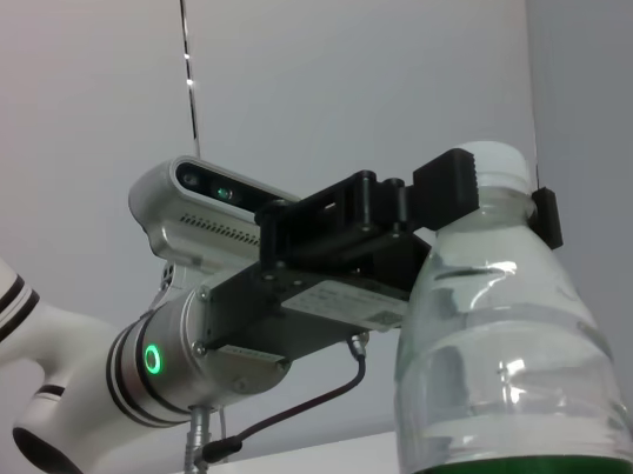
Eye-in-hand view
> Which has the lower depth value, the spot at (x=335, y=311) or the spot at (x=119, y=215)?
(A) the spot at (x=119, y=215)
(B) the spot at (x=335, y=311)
(B)
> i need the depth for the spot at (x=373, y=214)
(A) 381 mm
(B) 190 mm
(B)
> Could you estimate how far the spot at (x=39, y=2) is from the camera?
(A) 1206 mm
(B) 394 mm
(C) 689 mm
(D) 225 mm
(C)
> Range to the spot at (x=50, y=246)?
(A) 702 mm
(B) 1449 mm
(A)
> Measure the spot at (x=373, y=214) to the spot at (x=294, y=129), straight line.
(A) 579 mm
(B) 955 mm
(A)
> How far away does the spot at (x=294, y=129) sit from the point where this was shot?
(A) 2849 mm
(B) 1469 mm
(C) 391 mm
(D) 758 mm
(D)
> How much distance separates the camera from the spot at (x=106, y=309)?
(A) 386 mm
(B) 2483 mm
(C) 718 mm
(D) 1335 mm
(C)
